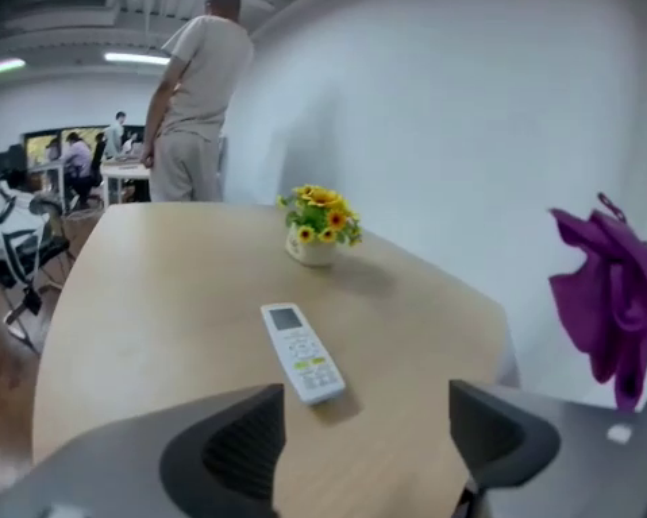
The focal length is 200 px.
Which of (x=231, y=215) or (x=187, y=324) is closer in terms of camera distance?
(x=187, y=324)

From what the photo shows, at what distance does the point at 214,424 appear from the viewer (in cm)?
4.5

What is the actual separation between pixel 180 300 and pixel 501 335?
652 millimetres

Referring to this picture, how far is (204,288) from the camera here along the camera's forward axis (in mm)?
299

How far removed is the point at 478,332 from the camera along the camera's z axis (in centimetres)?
34.9

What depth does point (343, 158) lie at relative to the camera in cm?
99.7

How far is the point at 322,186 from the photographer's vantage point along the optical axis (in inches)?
44.23

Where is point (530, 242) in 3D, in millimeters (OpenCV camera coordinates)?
(642, -79, 452)

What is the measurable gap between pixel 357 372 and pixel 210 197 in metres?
1.134

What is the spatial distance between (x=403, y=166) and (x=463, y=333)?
27.33 inches

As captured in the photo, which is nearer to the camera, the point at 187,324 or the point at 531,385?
the point at 187,324

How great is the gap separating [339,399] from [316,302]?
0.173 m

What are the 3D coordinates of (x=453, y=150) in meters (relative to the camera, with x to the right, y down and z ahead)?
(0.452, -0.416, 0.618)

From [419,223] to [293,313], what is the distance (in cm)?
66.3

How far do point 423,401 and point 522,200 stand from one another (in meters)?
0.689

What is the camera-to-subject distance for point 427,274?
60.3cm

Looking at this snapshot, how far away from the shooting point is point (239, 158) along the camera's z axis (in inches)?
77.63

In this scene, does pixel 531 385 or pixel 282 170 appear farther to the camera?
pixel 282 170

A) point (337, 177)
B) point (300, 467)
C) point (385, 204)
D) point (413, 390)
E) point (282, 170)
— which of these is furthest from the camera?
point (282, 170)

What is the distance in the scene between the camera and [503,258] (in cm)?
51.9

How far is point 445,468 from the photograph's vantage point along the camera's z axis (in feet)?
0.359

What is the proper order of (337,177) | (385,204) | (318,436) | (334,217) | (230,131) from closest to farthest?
(318,436)
(334,217)
(385,204)
(337,177)
(230,131)

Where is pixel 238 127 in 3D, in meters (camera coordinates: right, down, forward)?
(-0.934, -1.412, 2.006)
